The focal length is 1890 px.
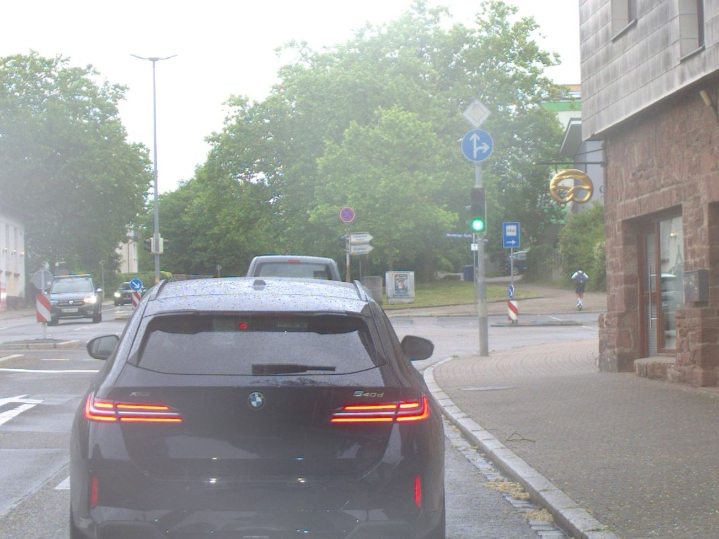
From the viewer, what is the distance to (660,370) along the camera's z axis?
23743 mm

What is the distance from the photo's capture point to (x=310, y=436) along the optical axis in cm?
860

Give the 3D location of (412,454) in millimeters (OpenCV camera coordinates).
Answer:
(242, 845, 8663)

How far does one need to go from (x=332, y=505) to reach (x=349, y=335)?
0.78 metres

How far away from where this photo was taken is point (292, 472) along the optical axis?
8.63 m

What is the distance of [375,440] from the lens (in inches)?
341

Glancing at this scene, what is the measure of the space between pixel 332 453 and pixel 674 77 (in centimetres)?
1428

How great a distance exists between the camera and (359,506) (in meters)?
8.64

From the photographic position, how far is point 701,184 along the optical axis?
71.9ft

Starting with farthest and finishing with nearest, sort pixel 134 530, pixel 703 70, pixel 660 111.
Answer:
pixel 660 111, pixel 703 70, pixel 134 530

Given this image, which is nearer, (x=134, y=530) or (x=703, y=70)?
(x=134, y=530)

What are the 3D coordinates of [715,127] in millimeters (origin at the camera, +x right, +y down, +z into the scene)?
(4001, -1589, 21323)

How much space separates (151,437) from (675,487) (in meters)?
5.13

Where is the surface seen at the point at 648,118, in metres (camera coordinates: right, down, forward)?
(3.71, -1.92, 24.34)

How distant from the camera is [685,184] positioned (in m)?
22.7

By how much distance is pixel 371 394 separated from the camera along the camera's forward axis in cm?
863

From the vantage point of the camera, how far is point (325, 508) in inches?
338

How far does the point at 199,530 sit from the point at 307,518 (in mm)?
495

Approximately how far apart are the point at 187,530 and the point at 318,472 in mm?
655

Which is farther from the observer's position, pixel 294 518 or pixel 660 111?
pixel 660 111

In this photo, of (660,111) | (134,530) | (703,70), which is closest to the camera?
(134,530)

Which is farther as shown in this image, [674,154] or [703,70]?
[674,154]

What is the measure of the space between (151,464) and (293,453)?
656 millimetres
